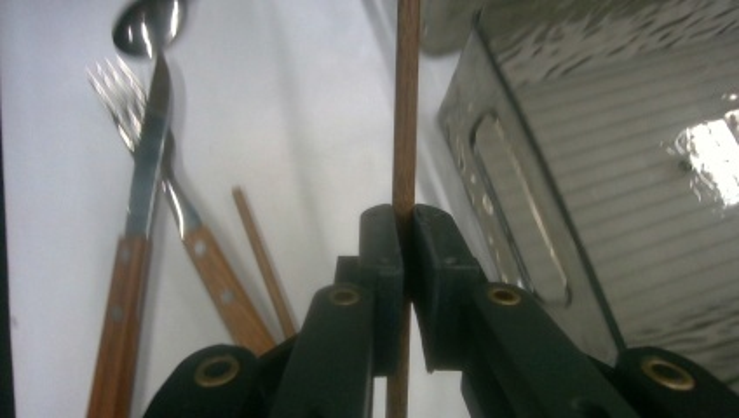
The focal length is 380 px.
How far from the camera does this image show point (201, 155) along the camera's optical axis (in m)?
0.208

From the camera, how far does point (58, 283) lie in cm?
18.7

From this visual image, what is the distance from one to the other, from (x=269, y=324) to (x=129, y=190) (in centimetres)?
10.4

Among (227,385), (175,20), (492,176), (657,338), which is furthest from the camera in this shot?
(175,20)

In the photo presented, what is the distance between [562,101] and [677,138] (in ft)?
0.232

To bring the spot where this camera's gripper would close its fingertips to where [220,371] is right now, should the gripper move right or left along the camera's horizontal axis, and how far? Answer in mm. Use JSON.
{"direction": "left", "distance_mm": 31}

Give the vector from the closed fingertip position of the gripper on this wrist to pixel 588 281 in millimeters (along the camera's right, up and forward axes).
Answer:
(63, -17, 11)

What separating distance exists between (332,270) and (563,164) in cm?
14.3

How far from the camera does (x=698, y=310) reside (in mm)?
197

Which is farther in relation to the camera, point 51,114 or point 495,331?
point 51,114

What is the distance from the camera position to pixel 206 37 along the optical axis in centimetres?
22.7

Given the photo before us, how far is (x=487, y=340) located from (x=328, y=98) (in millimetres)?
186

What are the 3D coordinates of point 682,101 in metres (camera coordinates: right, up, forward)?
(0.191, 0.065, 0.229)

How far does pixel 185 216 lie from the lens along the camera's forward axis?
197 mm

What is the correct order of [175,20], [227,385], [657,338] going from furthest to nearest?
[175,20], [657,338], [227,385]

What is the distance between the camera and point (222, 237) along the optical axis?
0.647 feet

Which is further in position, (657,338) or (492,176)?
(657,338)

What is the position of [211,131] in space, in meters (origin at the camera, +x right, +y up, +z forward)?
(-0.088, 0.044, 0.212)

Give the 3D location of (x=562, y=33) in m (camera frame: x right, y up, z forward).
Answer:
(0.095, 0.086, 0.185)

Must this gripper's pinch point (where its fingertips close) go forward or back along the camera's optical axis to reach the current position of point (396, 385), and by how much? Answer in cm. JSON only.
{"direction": "back", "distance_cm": 1.7}

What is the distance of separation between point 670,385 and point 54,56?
0.987ft

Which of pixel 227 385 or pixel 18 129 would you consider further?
pixel 18 129

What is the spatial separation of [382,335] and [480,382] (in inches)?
0.75

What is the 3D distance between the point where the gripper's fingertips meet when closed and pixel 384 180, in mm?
100

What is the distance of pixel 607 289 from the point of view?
19.8 centimetres

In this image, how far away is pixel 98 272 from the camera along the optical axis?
0.621 feet

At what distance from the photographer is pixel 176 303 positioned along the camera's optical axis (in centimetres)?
18.7
